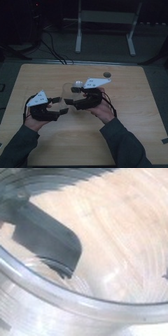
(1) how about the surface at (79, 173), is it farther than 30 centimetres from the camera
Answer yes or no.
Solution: no
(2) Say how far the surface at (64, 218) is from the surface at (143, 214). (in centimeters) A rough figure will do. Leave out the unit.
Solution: 4
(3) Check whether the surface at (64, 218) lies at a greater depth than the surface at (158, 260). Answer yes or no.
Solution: yes
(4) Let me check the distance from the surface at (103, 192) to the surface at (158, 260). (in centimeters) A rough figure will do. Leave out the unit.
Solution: 4
